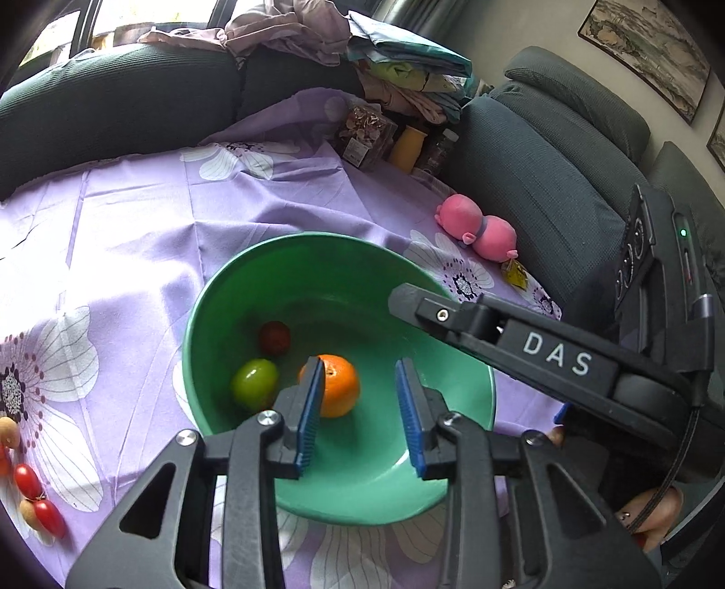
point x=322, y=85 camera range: 0.451 m
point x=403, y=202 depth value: 0.509 m
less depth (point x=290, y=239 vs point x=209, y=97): Point x=290, y=239
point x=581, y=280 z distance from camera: 0.478 m
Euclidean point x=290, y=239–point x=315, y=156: 0.339 m
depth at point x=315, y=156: 0.459 m
